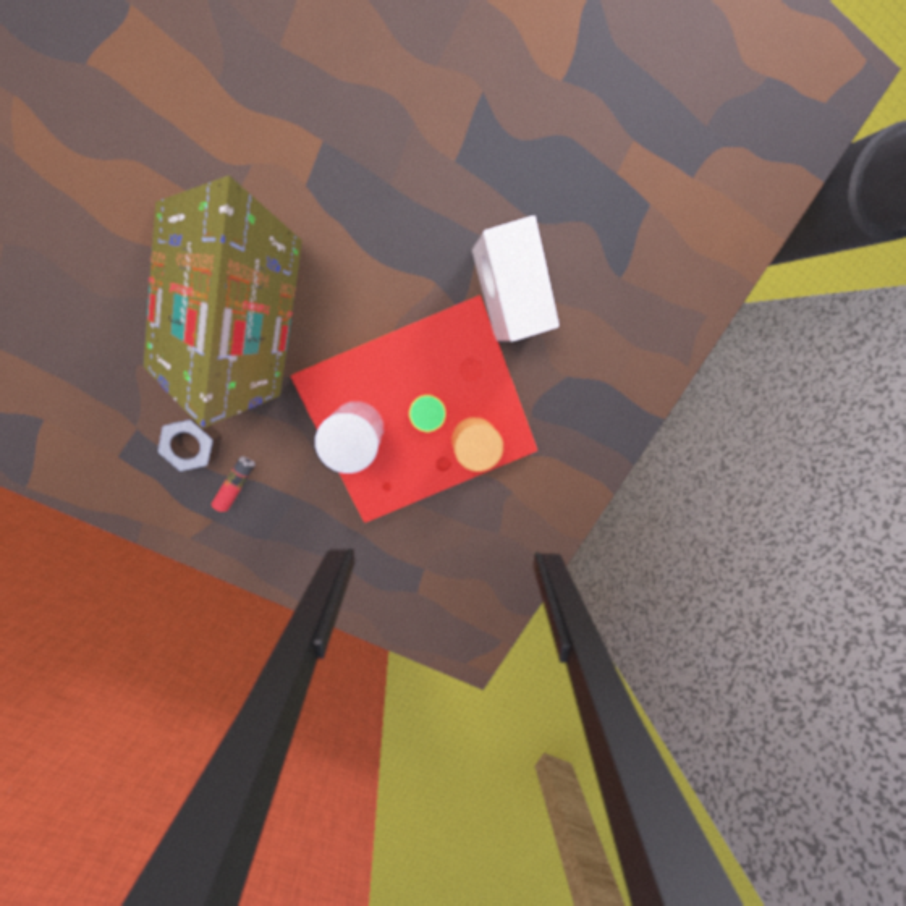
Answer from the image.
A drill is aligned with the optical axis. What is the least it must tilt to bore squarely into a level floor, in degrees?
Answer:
15 degrees
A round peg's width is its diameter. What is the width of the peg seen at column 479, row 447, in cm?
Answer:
3.9 cm
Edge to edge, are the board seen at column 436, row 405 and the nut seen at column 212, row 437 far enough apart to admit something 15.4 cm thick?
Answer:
no
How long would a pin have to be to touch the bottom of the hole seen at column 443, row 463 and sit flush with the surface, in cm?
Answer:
0.8 cm
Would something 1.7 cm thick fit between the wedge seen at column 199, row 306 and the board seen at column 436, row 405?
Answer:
no
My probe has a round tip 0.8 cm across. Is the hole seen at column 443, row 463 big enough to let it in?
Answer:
yes
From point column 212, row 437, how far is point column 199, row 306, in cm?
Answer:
15.2 cm
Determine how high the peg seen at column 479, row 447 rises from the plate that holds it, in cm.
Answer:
3.1 cm
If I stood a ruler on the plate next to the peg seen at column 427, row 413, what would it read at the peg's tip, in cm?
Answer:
0.6 cm
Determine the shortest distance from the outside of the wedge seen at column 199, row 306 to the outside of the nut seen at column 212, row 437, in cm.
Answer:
3.2 cm
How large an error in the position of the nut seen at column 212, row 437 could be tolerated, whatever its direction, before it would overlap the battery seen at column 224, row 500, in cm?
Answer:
1.7 cm
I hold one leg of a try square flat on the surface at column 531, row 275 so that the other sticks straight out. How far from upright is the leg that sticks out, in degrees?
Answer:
0 degrees
